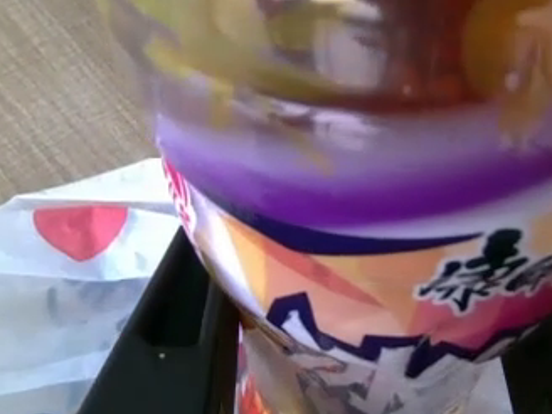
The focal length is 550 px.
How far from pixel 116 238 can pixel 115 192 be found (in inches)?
0.53

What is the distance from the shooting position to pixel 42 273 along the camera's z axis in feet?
0.522

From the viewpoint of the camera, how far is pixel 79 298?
0.533 feet

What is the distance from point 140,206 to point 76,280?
0.092 ft

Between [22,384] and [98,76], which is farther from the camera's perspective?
[98,76]

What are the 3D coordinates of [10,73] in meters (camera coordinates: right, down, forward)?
(-0.111, -0.056, 0.237)

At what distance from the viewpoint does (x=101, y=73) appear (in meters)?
0.240

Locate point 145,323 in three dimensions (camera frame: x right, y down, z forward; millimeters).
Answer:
(-19, 18, 84)

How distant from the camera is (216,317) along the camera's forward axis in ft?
0.278

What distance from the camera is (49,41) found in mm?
246

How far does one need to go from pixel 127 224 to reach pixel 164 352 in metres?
0.088

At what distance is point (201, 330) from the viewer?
0.272ft

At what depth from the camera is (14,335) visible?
0.158 metres

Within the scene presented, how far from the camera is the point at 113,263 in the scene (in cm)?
16.2
